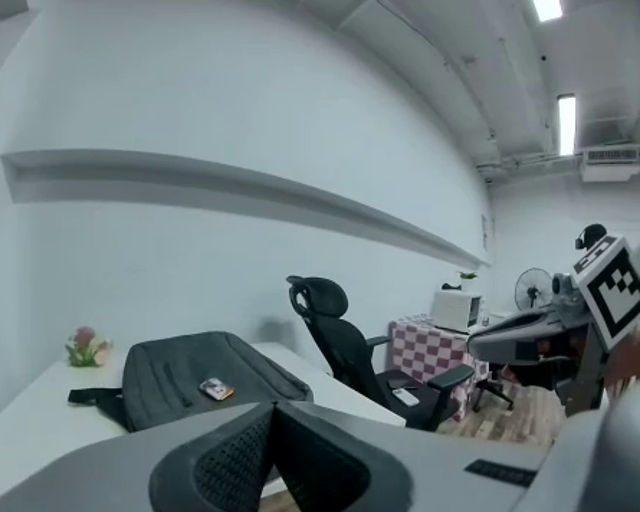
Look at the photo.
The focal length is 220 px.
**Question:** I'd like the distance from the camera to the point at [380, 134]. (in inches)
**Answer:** 59.8 in.

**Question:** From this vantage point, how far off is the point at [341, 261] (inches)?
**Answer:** 54.0 in.

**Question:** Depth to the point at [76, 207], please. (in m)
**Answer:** 0.531 m.

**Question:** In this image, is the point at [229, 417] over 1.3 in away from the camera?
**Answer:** Yes.

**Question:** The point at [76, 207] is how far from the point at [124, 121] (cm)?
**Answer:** 38.5 cm.

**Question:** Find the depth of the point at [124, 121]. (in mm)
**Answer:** 553 mm.

